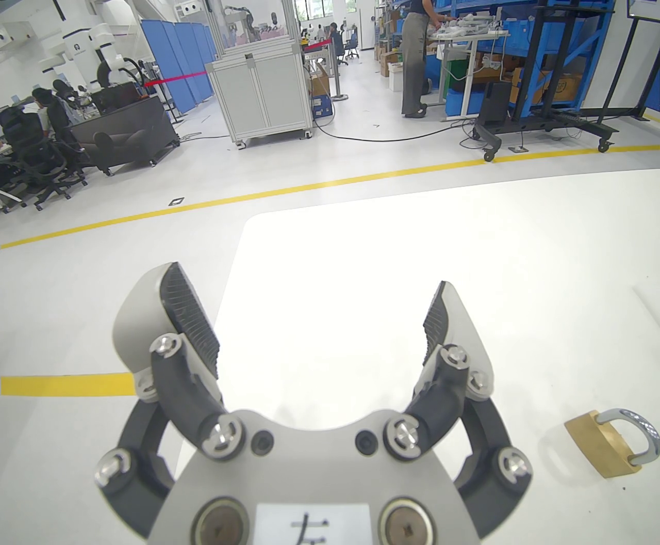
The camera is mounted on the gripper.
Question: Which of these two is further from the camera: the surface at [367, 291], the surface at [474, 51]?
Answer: The surface at [474, 51] is the farther one.

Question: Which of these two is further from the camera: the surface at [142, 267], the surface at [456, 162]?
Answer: The surface at [456, 162] is the farther one.

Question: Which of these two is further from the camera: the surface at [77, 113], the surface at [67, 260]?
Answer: The surface at [77, 113] is the farther one.

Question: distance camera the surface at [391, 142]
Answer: Maybe 2.51 m.

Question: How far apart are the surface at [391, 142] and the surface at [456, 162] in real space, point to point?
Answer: It's about 0.78 m.

